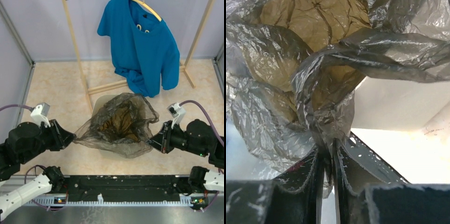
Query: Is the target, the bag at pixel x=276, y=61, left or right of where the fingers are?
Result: left
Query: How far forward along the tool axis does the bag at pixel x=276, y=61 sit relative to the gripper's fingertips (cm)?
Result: About 9 cm along the axis.
